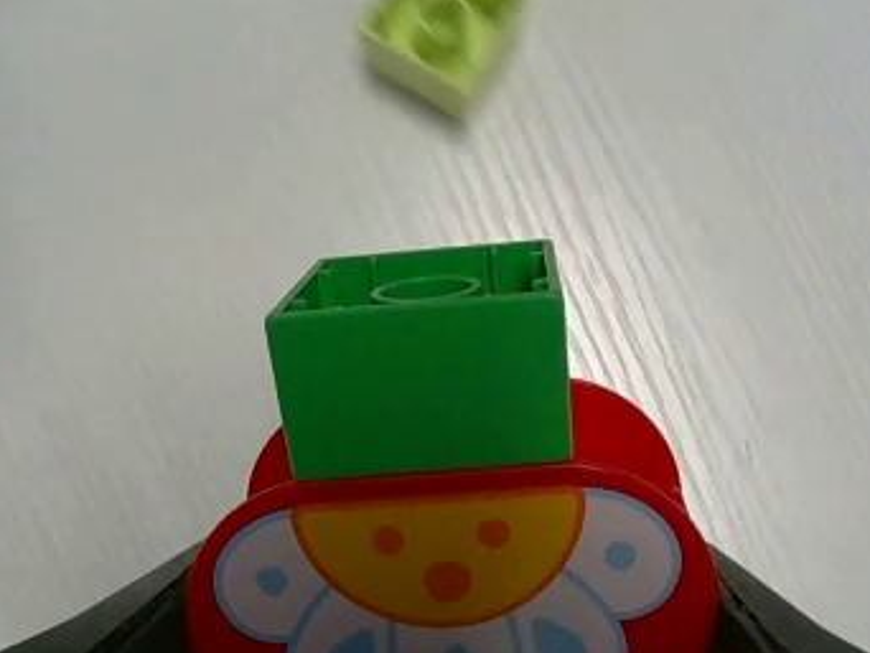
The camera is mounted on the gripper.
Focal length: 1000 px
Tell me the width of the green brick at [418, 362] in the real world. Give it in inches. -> It's about 1.2 in across.
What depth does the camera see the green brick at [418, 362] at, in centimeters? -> Somewhere near 10.7 cm.
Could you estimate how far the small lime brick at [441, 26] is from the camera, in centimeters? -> That's 25.5 cm.
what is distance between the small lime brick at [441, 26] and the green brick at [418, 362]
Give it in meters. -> Roughly 0.179 m.
